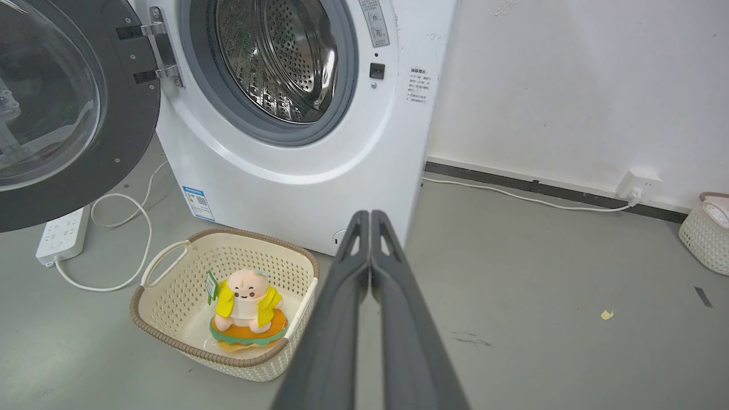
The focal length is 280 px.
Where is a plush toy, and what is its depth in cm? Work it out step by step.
Pixel: (249, 319)
Edge pixels: (238, 270), (252, 345)
Apparent span = √((252 − 238)² + (345 − 270)²) = 76 px
Actual span ≈ 14.4 cm
Distance from the camera = focal length × actual span / apparent span = 280 × 14.4 / 76 = 53.1 cm
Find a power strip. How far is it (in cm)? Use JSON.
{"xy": [64, 232], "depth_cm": 73.6}
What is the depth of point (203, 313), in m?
0.598
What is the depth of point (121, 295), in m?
0.628
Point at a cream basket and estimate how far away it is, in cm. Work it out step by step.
Pixel: (171, 311)
Edge pixels: (198, 362), (250, 232)
Apparent span = √((250 − 198)² + (362 − 232)²) = 140 px
Actual span ≈ 25.8 cm
Distance from the camera = focal length × actual span / apparent span = 280 × 25.8 / 140 = 51.6 cm
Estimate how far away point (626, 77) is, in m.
0.733
